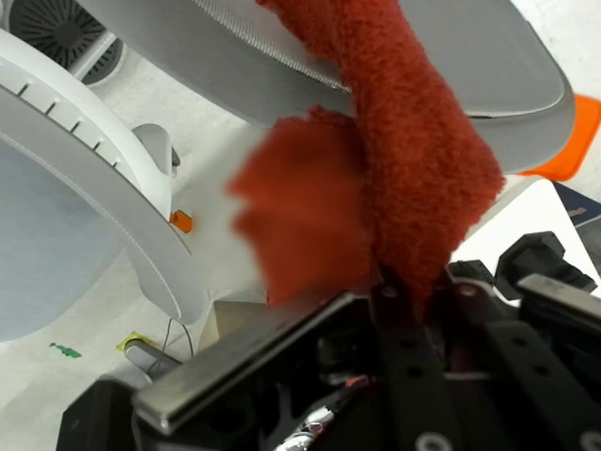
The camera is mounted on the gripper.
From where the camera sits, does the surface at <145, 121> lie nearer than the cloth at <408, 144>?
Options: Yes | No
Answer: No
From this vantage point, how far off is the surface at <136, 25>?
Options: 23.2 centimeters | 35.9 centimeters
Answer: 23.2 centimeters
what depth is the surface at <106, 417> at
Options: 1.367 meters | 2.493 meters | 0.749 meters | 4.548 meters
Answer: 1.367 meters
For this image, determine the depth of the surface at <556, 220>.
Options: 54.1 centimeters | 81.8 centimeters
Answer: 81.8 centimeters
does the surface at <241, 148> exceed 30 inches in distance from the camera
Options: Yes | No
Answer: Yes
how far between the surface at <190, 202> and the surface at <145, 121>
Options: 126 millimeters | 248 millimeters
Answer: 248 millimeters
